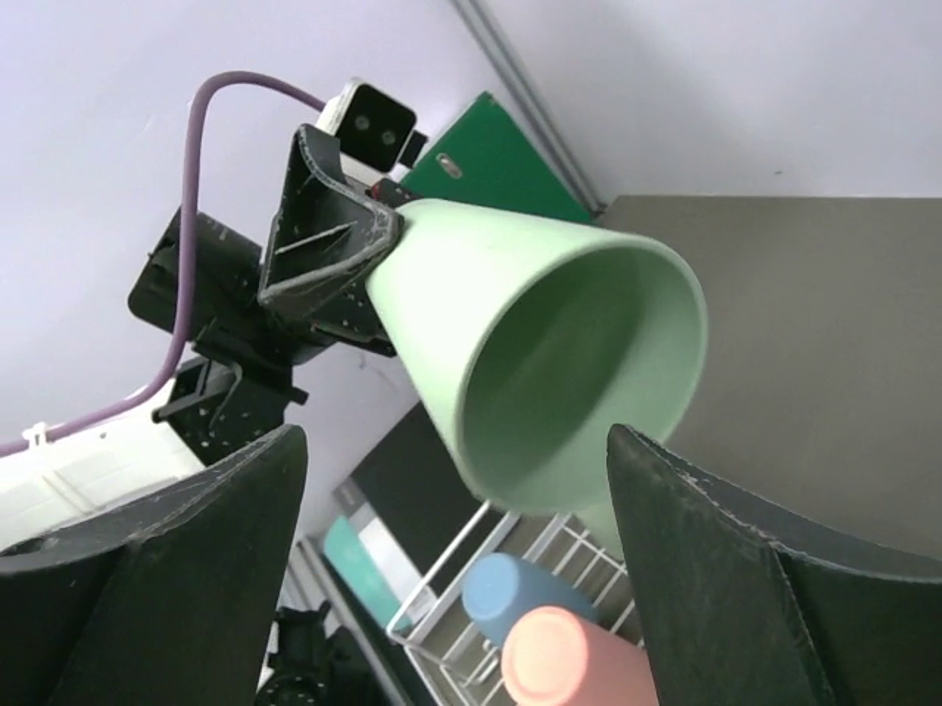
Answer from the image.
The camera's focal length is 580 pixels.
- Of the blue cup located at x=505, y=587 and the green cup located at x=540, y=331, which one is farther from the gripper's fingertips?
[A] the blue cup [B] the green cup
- A
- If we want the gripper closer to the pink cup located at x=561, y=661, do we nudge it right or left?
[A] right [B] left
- A
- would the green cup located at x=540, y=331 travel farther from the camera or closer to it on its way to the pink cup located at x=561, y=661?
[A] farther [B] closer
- A
